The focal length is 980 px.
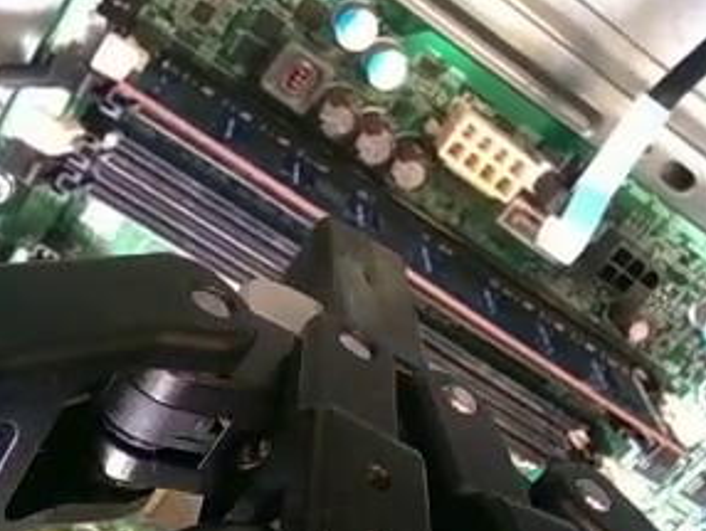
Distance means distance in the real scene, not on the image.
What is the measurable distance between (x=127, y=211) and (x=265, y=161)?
40mm

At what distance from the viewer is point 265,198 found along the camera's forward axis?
20.8 cm

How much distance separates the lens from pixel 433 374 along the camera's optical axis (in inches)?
5.01

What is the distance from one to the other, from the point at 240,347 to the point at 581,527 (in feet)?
0.145

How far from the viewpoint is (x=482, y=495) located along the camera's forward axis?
10.2cm

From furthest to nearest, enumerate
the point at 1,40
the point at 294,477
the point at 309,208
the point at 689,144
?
1. the point at 689,144
2. the point at 1,40
3. the point at 309,208
4. the point at 294,477

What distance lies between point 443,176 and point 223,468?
0.112m

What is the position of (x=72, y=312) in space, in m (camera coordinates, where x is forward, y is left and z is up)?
(0.096, 0.028, -0.005)

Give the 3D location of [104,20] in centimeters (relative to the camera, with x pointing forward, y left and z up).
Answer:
(19.2, 4.9, 4.8)

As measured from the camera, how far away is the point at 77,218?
21.1 cm

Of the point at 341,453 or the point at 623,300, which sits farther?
the point at 623,300

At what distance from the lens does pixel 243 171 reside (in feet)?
0.590

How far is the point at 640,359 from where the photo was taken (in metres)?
0.231

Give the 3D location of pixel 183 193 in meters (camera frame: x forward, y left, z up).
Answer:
(0.205, 0.036, 0.015)

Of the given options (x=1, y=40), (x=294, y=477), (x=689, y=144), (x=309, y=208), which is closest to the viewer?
(x=294, y=477)

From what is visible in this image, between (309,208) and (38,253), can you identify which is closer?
(309,208)

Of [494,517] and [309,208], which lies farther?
[309,208]

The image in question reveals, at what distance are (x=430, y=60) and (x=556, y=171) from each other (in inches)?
1.36

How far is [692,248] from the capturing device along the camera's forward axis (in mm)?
223

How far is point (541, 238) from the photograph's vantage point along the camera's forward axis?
0.196 metres

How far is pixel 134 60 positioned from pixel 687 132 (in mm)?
125

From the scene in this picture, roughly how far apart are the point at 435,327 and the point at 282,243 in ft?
0.130

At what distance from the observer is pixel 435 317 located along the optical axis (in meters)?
0.223
